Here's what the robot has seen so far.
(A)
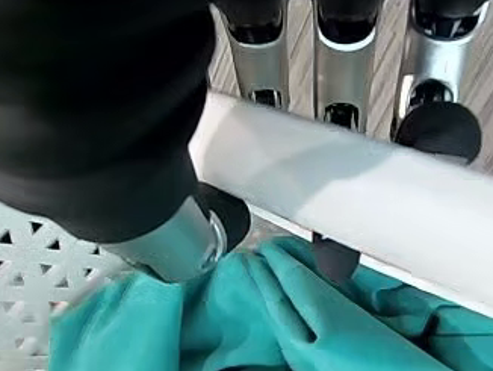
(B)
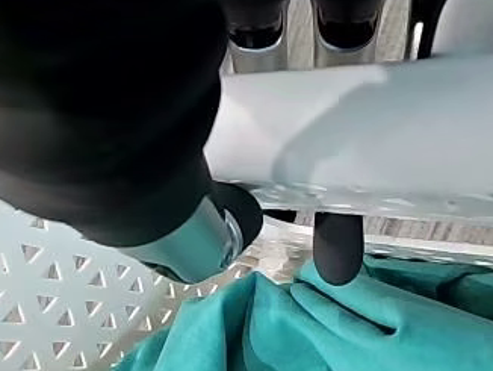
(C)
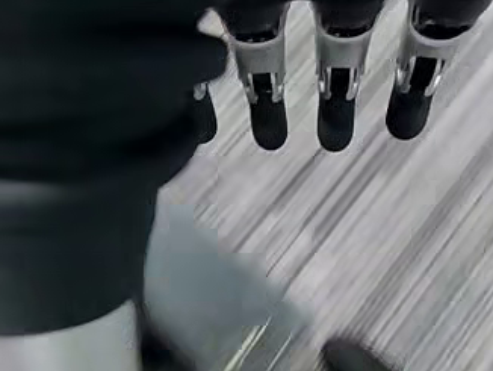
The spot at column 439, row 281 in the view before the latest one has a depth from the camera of 16 centimeters.
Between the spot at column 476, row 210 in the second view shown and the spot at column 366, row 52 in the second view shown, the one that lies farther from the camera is the spot at column 366, row 52 in the second view shown.
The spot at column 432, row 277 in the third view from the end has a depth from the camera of 10 centimeters.
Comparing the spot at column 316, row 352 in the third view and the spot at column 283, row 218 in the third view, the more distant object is the spot at column 283, row 218 in the third view.
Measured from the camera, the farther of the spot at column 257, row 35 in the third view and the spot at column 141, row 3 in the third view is the spot at column 257, row 35 in the third view.
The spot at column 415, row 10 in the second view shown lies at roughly 10 centimeters from the camera.
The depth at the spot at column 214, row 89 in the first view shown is 13 centimeters.
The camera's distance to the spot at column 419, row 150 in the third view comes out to 66 centimeters.
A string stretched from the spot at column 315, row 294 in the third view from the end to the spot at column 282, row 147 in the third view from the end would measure 6 centimeters.
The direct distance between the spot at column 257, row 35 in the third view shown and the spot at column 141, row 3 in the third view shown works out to 7 centimeters.
